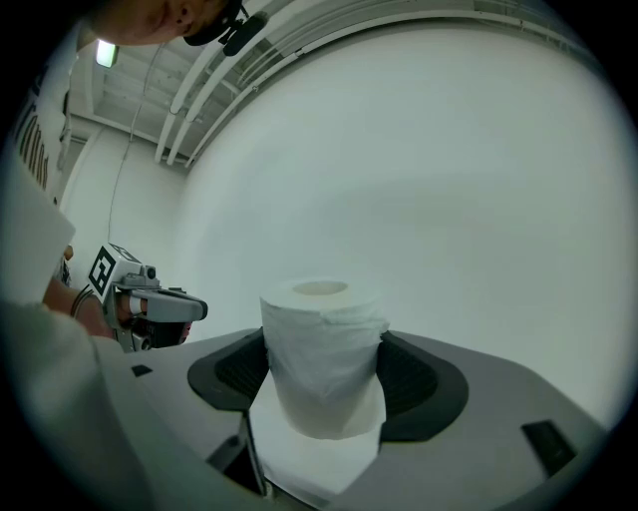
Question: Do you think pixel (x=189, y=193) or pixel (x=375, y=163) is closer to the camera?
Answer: Pretty sure it's pixel (x=375, y=163).

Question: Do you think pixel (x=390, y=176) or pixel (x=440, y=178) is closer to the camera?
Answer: Pretty sure it's pixel (x=440, y=178).

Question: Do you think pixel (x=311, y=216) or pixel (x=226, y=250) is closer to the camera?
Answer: Pretty sure it's pixel (x=311, y=216).

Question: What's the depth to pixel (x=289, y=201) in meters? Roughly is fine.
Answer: 0.39 metres, roughly.

